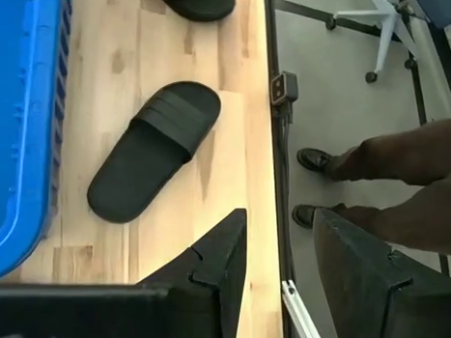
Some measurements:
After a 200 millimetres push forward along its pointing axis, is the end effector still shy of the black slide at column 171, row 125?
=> Yes
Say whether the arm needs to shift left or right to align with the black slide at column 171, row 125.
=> Left
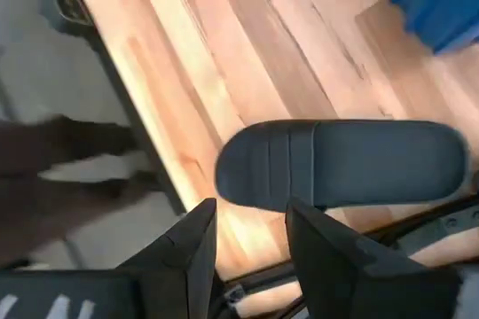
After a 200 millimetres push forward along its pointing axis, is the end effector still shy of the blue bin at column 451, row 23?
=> No
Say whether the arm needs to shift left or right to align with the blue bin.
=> Right
